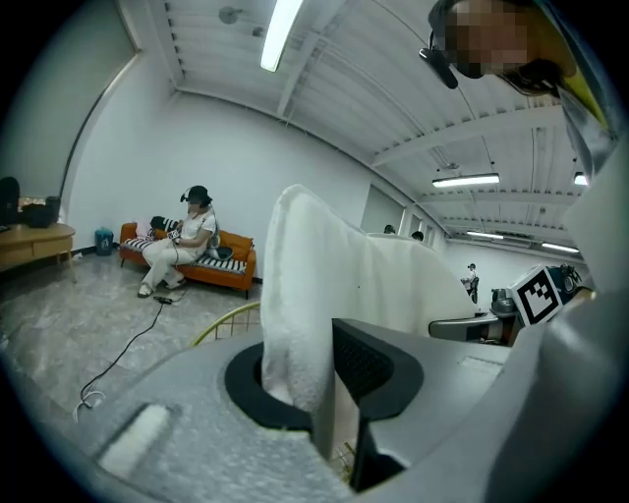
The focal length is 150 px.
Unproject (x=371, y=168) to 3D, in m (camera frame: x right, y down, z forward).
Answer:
(1.134, -1.655, 2.729)

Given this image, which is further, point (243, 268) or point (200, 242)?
point (243, 268)

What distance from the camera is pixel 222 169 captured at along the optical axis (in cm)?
183.7

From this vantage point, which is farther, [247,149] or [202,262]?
[247,149]

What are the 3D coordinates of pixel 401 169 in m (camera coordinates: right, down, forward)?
(1.808, -1.680, 2.659)

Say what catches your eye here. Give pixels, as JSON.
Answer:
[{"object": "cushion", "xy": [323, 286]}]

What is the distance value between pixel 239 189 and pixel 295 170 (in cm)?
94.9

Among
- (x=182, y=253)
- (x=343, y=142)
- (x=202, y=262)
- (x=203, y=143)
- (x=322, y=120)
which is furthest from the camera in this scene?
(x=343, y=142)

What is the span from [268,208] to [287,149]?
105.3 cm

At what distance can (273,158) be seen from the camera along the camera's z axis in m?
2.12

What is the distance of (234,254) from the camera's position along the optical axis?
188.8 centimetres

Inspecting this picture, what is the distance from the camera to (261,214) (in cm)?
219.6

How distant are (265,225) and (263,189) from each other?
572 mm

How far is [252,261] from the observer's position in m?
1.65

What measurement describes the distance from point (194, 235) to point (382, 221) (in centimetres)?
351.0

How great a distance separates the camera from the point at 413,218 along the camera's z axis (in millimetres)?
3848

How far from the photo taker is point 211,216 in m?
1.40

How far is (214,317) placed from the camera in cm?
114.1
